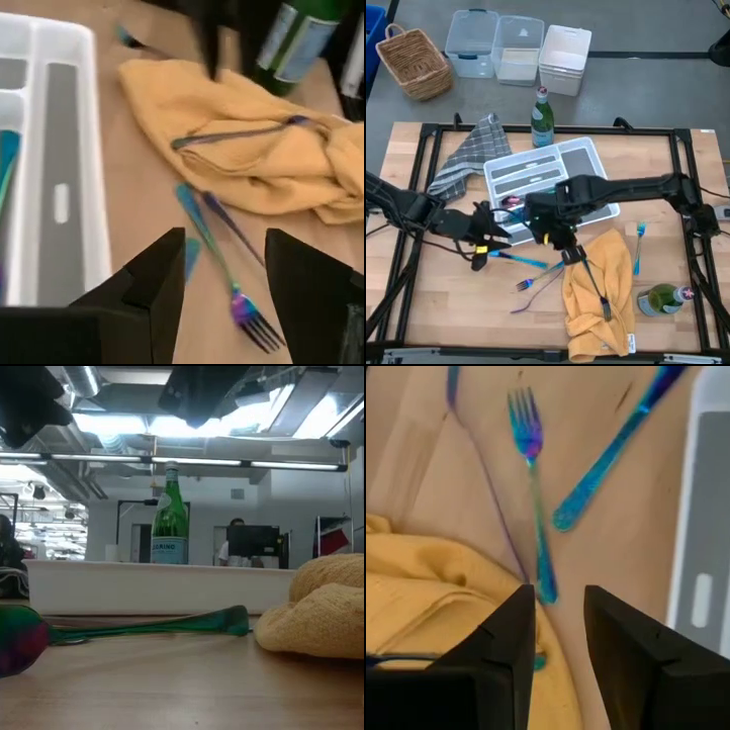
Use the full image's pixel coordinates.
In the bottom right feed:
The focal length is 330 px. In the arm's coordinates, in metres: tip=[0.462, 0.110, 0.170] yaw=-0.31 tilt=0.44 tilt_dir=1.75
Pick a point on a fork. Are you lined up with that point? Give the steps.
Fork: pixel (533, 488)
Going straight down, the gripper lands at: (586, 576)
Offset right in the picture ~ -0.045 m
Offset up in the picture ~ 0.075 m
Picture right, in the arm's axes = (cos(yaw), sin(yaw)) = (cos(-0.31), sin(-0.31)) = (0.952, -0.305)
Picture up, in the arm's axes = (-sin(yaw), cos(yaw)) = (0.305, 0.952)
Move = offset right * picture right + offset up * picture up = -0.045 * (0.952, -0.305) + 0.075 * (0.305, 0.952) = (-0.020, 0.085) m
New position = tip + move = (0.462, 0.110) + (-0.020, 0.085) = (0.442, 0.195) m
Distance to move = sqrt((-0.020)**2 + 0.085**2) = 0.087 m
Lined up (within 0.02 m)? 0.087 >= 0.02, so no
